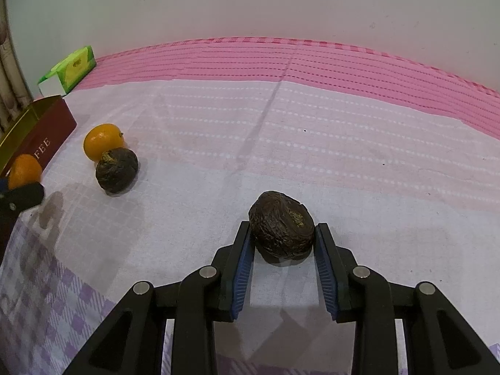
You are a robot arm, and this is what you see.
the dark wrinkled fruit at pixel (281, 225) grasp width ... 0.037 meters.
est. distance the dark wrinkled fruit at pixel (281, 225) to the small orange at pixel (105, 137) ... 0.159 meters.
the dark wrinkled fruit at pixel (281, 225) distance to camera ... 0.106 meters.
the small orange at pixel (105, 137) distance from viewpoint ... 0.140 meters.
